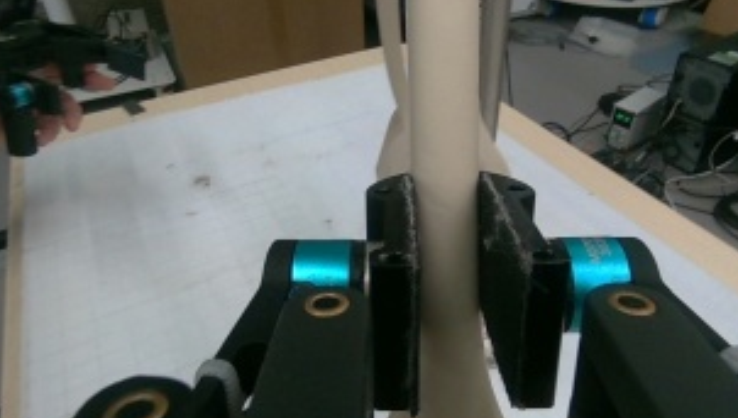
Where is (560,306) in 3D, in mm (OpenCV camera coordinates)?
(27, 14, 75)

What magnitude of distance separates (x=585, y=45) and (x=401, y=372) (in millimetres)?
2697

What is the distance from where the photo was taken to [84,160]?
614mm

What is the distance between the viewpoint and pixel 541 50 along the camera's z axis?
243.1cm

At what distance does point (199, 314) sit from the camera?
16.60 inches

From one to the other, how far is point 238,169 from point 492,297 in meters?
0.521

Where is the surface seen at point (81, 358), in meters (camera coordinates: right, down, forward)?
(-0.208, 0.108, 0.394)

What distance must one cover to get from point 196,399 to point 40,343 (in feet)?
1.395

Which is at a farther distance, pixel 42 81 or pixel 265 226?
pixel 265 226

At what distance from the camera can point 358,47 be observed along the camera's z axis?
2213 millimetres

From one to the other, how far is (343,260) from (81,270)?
458 mm

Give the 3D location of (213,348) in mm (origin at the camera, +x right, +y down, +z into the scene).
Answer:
(-113, 102, 396)

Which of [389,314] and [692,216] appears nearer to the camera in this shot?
[389,314]

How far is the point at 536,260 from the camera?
2.89 inches

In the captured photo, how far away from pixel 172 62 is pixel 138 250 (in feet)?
6.499

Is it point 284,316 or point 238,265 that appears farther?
point 238,265

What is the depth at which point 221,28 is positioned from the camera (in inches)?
77.16

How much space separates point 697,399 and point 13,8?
0.517 m

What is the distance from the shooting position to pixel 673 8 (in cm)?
270.1

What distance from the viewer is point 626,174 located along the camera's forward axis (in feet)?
5.148

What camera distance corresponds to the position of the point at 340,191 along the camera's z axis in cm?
54.2

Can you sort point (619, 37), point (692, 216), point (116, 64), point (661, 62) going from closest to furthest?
point (116, 64), point (692, 216), point (661, 62), point (619, 37)

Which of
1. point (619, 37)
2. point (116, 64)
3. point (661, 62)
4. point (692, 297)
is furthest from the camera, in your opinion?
point (619, 37)
